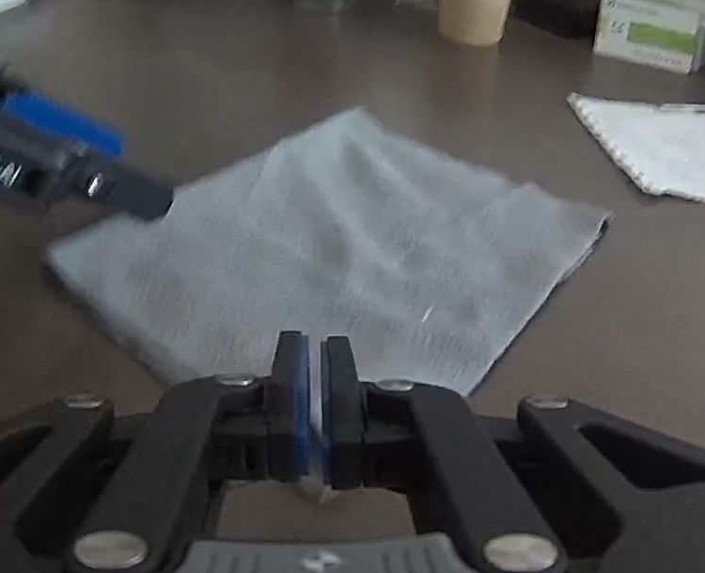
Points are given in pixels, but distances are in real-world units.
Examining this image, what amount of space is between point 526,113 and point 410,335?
23.4 centimetres

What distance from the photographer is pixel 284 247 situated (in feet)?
0.860

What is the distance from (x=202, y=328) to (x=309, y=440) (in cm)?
12.2

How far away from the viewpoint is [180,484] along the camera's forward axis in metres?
0.071

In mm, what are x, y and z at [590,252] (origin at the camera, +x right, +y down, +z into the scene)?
(101, -12, 284)

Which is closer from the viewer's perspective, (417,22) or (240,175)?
(240,175)

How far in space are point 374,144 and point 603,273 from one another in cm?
13.4

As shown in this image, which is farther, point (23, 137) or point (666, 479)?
point (23, 137)

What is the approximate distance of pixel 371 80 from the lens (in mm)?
425

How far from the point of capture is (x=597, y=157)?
0.363 metres

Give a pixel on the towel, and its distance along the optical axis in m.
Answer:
[338,242], 0.269 m

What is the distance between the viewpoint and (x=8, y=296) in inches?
8.76

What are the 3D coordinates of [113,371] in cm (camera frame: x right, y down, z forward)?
(-7.2, 2.7, 20.3)

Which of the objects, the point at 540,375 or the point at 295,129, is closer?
the point at 540,375

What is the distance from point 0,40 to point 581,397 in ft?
1.457

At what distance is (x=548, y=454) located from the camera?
8.2 cm

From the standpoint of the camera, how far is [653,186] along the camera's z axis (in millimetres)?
337

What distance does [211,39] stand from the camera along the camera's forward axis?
1.537 ft
